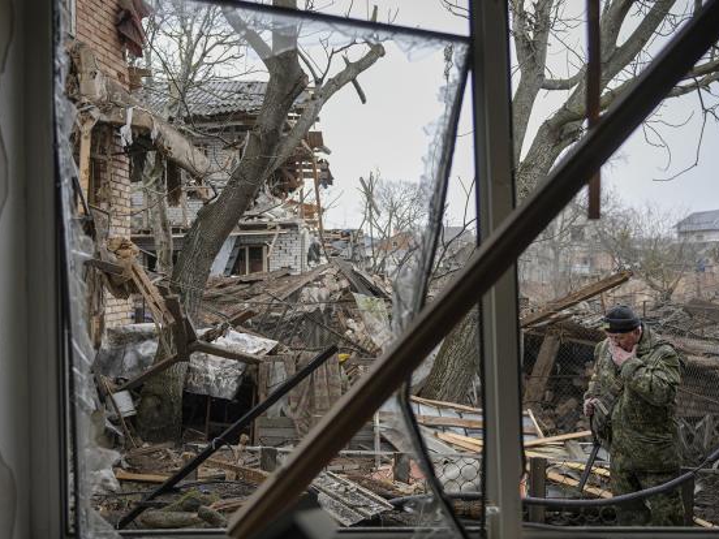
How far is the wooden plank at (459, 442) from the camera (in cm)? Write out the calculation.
Endpoints: (436, 436), (482, 447)
Real span ≈ 36.8 cm
Span in the image = √((482 - 436)² + (447 - 436)²) = 47 px
Focal length ≈ 650 px
Depth = focal length · real span / span in the image = 650 · 36.8 / 47 = 508.9 cm
